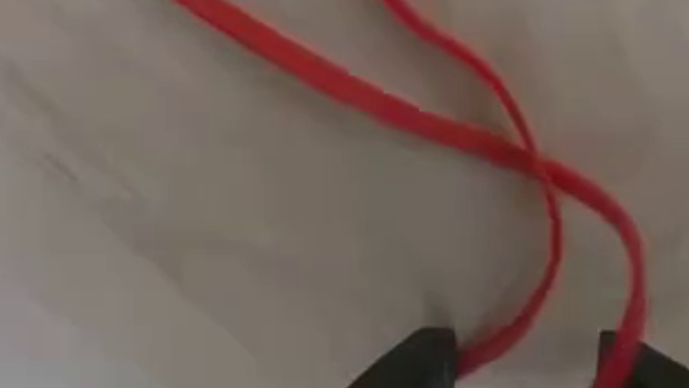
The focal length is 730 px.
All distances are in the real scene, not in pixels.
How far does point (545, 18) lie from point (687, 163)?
2.7 centimetres

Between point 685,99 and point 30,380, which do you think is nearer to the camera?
point 685,99

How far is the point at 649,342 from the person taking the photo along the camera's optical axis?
0.324 feet

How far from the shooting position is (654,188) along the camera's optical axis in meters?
0.090

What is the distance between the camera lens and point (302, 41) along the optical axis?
0.085 meters

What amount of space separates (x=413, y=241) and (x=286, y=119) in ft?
0.074

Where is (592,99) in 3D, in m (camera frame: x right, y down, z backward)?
(0.030, -0.012, -0.086)

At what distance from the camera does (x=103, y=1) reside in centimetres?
8.5

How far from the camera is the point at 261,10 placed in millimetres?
84

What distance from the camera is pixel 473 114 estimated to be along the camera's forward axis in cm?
8.7

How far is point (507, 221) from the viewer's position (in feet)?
0.303

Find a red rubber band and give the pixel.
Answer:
(393,105)

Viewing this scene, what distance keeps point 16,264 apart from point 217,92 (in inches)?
1.38

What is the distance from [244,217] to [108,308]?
0.90 inches

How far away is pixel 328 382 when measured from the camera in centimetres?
10.3

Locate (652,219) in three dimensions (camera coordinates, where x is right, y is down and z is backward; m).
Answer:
(0.041, 0.003, -0.091)
